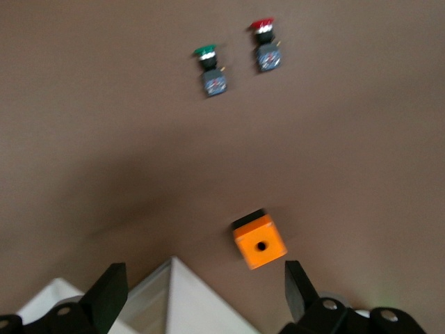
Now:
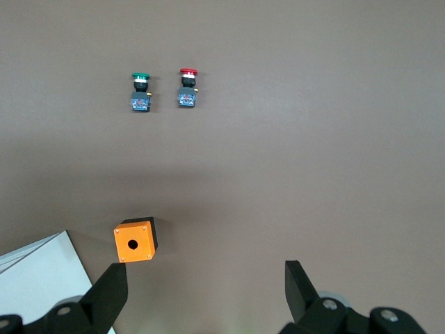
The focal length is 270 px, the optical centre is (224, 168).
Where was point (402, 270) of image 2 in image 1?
out of view
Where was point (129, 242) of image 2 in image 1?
[257, 245]
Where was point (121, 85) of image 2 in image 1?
[185, 70]
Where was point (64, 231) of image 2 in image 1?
[173, 256]
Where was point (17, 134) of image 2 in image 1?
[81, 171]
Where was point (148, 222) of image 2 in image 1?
[266, 216]
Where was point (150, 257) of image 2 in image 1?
[283, 253]
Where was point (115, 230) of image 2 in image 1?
[238, 238]
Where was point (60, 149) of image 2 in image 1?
[137, 170]
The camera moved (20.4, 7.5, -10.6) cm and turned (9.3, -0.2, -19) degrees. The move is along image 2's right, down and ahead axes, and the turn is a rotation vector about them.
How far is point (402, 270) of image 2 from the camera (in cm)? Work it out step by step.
In image 1: out of view, so can't triangulate
Depth ≈ 66.5 cm
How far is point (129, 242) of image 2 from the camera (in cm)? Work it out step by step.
In image 1: (257, 245)
Lens distortion: small
With the camera's turn undone = (257, 245) rotated by (-9.3, 0.2, 19) degrees = (224, 302)
Parallax in x = 224 - 129 = 95 px
Pixels from centre = 224 - 224 = 0 px
Depth = (focal length * move right - pixels from centre * move ahead) / parallax = (270 * 20.4 - 0 * (-10.6)) / 95 = (5508 - 0) / 95 = 5508 / 95 = 58.0 cm
